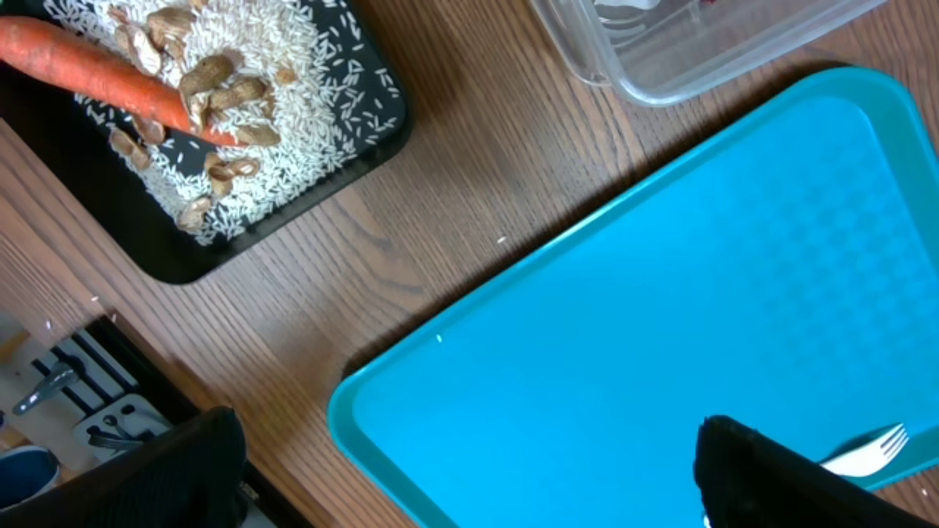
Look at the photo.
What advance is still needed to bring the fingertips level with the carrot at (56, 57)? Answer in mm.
Approx. 198 mm
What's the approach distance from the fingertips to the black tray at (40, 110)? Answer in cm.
Approx. 21.3 cm
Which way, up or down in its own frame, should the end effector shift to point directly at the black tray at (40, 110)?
Up
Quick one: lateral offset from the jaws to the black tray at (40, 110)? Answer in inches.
Left 9.8 in
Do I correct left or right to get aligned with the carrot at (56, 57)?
Left
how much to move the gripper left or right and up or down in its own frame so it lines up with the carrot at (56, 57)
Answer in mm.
Left 216 mm / up 61 mm
